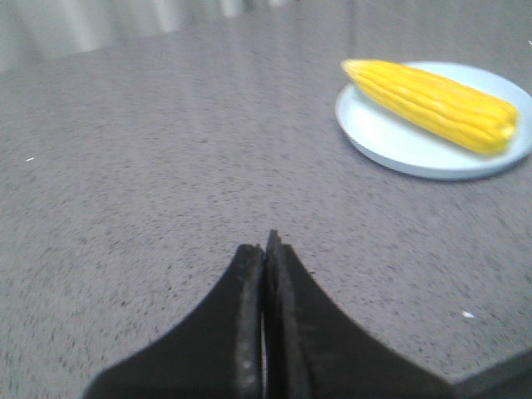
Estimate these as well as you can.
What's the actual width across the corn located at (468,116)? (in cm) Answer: Roughly 4.9cm.
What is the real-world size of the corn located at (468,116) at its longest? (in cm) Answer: 17.9cm, roughly.
